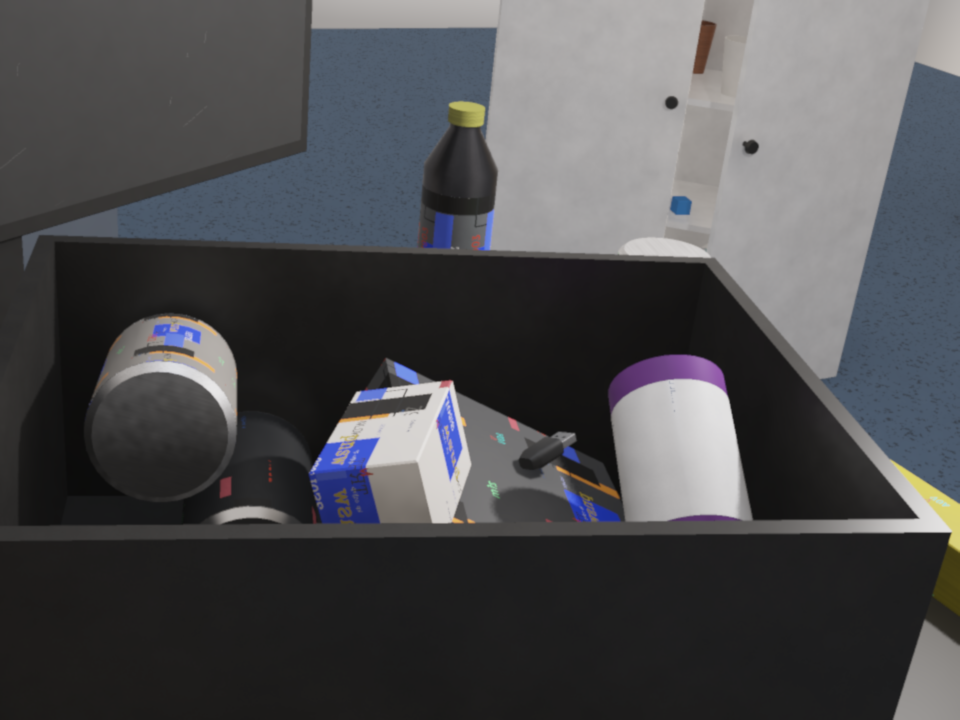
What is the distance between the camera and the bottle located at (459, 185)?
About 1042 mm.
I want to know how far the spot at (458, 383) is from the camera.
About 781 mm.
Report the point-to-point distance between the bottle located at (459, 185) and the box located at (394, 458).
About 554 mm.
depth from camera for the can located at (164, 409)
About 622 mm.
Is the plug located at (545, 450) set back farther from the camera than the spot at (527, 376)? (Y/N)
N.
